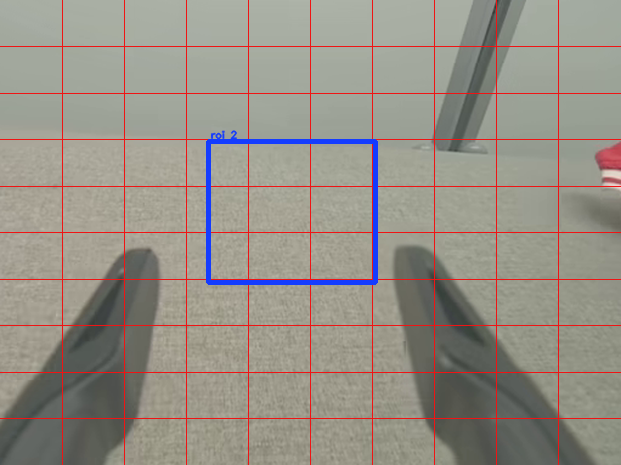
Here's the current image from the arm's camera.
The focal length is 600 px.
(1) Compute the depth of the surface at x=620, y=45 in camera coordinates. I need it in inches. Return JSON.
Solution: {"estimate_in": 29.2}
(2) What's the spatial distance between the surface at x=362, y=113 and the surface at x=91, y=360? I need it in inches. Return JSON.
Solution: {"estimate_in": 26.0}
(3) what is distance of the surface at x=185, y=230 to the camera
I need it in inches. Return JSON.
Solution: {"estimate_in": 11.7}
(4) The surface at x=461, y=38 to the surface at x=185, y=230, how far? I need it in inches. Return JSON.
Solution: {"estimate_in": 20.1}
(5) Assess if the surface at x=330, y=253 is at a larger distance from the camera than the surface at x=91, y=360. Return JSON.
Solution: {"estimate": true}
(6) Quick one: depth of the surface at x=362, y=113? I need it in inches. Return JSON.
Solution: {"estimate_in": 28.0}
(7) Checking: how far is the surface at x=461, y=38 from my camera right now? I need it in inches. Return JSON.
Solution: {"estimate_in": 27.1}
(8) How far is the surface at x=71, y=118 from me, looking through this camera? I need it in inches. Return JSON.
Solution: {"estimate_in": 25.4}
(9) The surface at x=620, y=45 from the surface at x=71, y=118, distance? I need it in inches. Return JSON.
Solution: {"estimate_in": 26.1}
